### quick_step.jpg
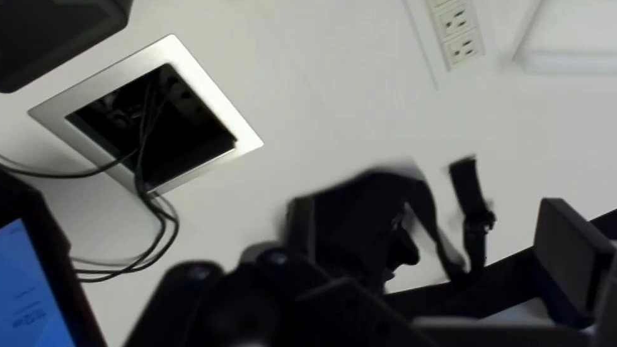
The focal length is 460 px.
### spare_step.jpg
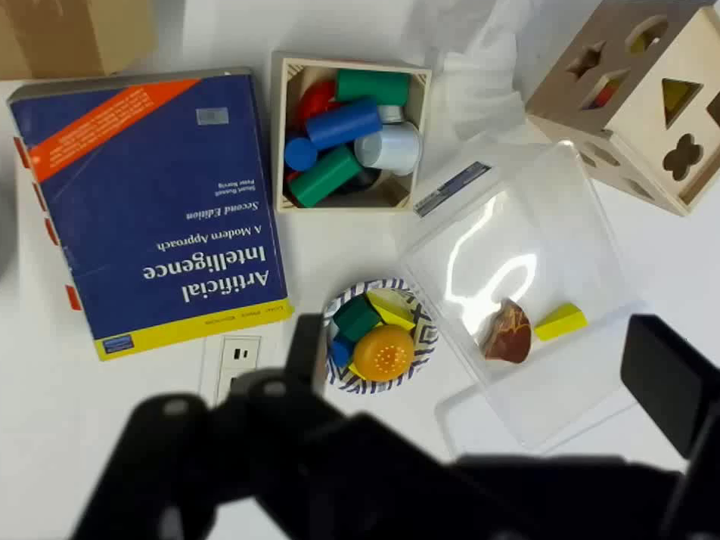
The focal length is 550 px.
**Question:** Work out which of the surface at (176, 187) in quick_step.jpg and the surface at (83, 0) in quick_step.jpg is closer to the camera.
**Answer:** surface at (83, 0) in quick_step.jpg

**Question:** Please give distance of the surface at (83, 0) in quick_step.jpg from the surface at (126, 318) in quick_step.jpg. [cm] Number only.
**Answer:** 58.6

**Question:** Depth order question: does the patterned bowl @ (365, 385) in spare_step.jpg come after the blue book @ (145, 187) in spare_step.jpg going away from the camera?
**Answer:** yes

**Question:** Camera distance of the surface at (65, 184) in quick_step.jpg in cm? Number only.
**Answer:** 53.3

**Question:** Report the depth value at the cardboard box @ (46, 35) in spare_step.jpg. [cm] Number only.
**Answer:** 38.5

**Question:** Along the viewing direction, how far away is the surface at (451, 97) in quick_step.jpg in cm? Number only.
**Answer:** 53.2

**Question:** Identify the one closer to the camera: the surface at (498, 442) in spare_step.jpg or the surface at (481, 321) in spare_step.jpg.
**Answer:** surface at (481, 321) in spare_step.jpg

